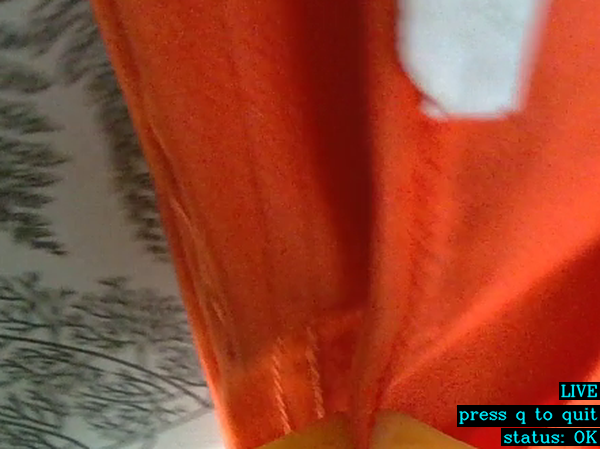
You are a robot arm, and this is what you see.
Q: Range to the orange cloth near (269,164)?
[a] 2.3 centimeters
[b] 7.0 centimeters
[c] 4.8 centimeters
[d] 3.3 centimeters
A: [b]
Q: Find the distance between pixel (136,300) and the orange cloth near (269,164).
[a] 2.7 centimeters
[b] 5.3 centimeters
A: [a]
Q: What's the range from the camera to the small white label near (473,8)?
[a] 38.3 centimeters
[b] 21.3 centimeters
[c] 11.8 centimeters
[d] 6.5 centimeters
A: [d]
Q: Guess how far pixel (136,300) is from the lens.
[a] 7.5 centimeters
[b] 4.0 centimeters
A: [a]
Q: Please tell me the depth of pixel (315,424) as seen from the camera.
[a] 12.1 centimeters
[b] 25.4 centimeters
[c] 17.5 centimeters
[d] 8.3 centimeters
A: [d]
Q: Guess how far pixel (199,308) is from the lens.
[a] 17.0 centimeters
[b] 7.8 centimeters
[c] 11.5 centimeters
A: [b]
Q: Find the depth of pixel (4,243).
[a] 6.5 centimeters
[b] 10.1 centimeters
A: [a]
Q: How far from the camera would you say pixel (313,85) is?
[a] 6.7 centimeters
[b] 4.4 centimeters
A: [a]
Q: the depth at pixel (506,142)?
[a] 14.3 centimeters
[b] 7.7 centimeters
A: [b]
